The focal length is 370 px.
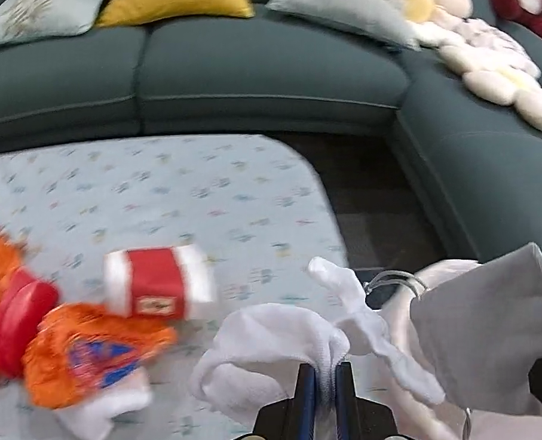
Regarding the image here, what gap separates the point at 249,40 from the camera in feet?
2.784

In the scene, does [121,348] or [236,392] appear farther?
[121,348]

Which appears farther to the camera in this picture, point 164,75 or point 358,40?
point 358,40

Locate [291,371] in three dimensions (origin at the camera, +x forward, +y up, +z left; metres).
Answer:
(0.124, -0.054, -0.006)

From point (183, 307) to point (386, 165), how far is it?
112.7 centimetres

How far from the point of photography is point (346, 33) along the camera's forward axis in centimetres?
97.7

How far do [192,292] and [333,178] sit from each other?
0.942 metres

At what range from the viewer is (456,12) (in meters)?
1.213

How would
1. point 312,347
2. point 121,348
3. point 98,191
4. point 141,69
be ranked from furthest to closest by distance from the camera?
1. point 141,69
2. point 98,191
3. point 121,348
4. point 312,347

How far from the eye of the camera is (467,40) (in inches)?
47.30

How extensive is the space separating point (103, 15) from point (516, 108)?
1175 millimetres

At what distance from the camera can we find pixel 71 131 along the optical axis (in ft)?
2.615

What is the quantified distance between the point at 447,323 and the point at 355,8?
3.287 ft

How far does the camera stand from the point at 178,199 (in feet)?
1.346

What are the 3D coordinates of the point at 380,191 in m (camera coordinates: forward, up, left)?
(1.172, 0.098, -0.355)

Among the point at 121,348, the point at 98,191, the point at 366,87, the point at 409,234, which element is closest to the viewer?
the point at 121,348

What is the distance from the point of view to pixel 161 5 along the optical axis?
850mm

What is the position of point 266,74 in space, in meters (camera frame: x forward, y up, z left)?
(0.840, 0.352, 0.019)

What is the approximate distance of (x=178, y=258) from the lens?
310mm

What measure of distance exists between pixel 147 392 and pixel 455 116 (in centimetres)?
87.2

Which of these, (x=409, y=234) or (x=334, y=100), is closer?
(x=334, y=100)

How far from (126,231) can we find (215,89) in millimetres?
553

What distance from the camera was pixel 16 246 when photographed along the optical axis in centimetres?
32.2
